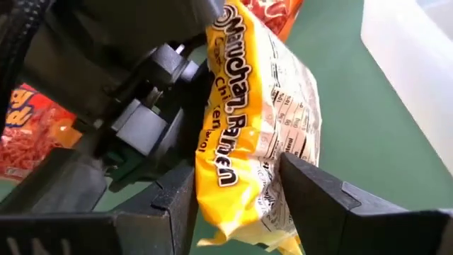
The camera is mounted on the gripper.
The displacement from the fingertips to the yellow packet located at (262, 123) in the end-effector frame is five millimetres to the right, twenty-four millimetres up and six millimetres back.
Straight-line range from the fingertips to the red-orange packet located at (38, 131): two hundred two millimetres.
